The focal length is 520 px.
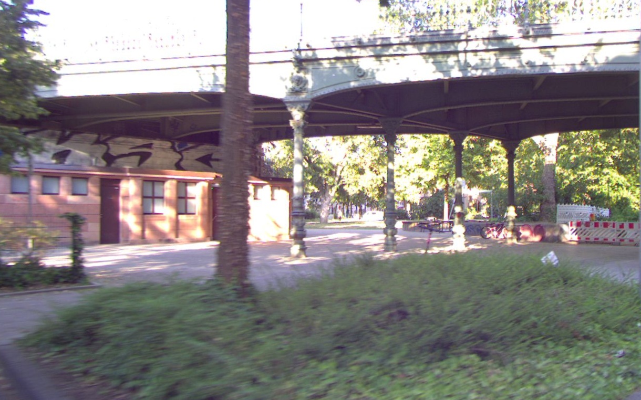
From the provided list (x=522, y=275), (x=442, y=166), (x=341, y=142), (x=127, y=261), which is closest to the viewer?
(x=522, y=275)

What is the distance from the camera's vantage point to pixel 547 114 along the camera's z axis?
20652 mm

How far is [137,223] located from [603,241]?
20851 mm

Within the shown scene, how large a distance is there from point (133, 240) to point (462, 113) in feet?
45.7

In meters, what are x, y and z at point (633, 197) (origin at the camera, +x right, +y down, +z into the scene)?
(22.53, -0.16, 36.64)

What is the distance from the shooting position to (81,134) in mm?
22000

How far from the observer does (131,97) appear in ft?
67.3

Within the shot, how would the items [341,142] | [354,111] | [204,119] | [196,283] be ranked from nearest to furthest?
1. [196,283]
2. [354,111]
3. [204,119]
4. [341,142]

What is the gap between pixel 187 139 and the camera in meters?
28.1

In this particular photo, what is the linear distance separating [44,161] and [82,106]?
2622 mm

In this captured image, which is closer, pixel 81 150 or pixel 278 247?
pixel 278 247

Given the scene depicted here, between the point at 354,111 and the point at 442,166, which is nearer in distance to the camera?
the point at 354,111

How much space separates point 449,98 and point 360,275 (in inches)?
524

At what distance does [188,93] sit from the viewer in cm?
2074

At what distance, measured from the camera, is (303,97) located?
15925 millimetres

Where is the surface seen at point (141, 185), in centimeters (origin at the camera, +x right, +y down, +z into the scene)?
(-680, -55, 2016)

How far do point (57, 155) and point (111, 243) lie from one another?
4.81m

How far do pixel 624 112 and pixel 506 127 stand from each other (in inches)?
204

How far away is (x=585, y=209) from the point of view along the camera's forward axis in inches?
1098

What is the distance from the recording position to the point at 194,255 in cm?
1584

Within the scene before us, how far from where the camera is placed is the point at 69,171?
61.4 feet

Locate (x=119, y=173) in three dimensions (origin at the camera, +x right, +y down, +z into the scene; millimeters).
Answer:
(-7452, -945, 19759)
